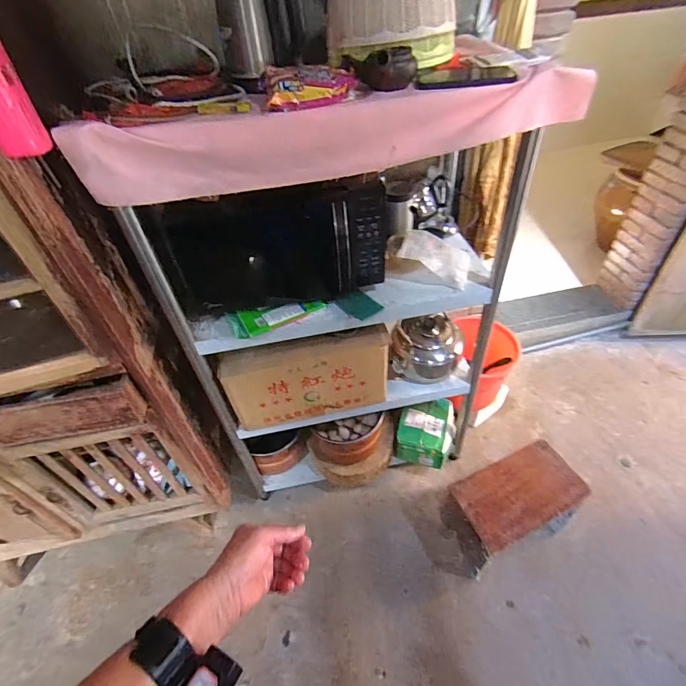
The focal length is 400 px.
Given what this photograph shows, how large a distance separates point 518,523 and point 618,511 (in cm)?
51.7

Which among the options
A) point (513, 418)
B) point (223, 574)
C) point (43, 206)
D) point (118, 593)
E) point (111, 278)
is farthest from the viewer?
point (513, 418)

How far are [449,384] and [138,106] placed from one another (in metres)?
1.047

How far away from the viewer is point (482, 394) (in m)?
1.501

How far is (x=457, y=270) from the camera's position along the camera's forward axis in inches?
39.64

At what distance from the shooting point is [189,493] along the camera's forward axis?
129.2 centimetres

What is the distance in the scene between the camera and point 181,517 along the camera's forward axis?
135.1 centimetres

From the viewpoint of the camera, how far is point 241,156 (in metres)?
0.626

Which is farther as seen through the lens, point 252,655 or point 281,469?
point 281,469

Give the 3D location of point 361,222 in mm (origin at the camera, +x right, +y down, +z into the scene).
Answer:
(40, -263, 862)

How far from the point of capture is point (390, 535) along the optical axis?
135.1cm

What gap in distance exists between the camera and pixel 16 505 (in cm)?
108.8

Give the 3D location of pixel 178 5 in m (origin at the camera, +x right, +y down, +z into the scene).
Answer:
(-0.355, -0.728, 0.854)

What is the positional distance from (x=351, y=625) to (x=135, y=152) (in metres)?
1.359

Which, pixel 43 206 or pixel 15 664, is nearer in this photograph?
pixel 43 206

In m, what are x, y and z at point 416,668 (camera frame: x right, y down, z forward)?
(0.209, 0.931, 1.131)

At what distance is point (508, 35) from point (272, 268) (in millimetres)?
791

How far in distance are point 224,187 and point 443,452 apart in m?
1.111

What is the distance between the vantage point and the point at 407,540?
4.381ft

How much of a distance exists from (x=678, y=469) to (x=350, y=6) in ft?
6.134

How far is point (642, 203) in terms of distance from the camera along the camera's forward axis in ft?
5.777

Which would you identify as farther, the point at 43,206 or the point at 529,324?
the point at 529,324

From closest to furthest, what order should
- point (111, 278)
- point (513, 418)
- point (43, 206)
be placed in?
point (43, 206) → point (111, 278) → point (513, 418)
